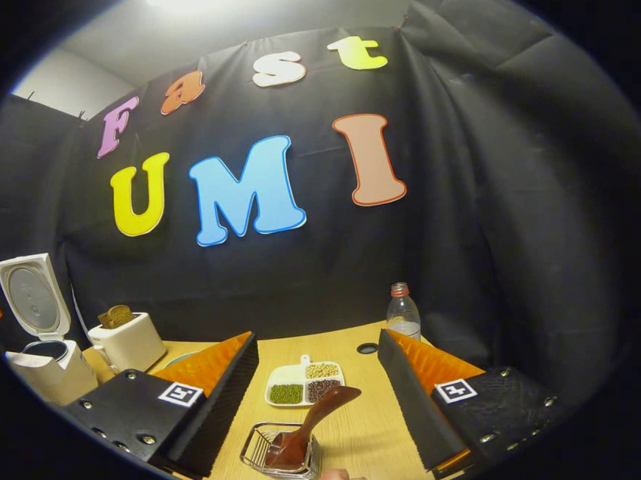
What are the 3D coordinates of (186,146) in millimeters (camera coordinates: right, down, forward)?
(-441, -349, 635)

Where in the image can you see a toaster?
(126, 341)

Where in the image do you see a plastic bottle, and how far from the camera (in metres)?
(403,310), 0.362 metres

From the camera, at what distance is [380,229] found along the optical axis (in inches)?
24.24

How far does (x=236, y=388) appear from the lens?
93mm

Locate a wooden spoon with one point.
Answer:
(310, 418)

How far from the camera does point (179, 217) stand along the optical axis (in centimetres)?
63.8

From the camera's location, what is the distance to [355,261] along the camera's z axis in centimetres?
62.2

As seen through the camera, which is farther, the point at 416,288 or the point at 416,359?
the point at 416,288

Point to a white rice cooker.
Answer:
(49, 370)

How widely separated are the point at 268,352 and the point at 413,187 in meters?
0.645

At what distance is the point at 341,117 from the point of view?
0.605m

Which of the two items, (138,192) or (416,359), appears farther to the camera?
(138,192)

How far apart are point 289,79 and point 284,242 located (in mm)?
626

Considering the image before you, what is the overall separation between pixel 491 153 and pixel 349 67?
1.874 ft

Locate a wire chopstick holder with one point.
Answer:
(260, 448)

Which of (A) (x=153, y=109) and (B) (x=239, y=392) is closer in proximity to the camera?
(B) (x=239, y=392)

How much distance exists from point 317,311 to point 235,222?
36.1 centimetres

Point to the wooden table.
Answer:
(358, 429)

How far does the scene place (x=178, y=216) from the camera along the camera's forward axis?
0.638 meters

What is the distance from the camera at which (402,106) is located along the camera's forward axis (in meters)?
0.595

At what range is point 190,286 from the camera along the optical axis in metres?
0.641

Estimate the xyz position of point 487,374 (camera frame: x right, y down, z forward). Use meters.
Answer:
(0.073, 0.067, 0.067)
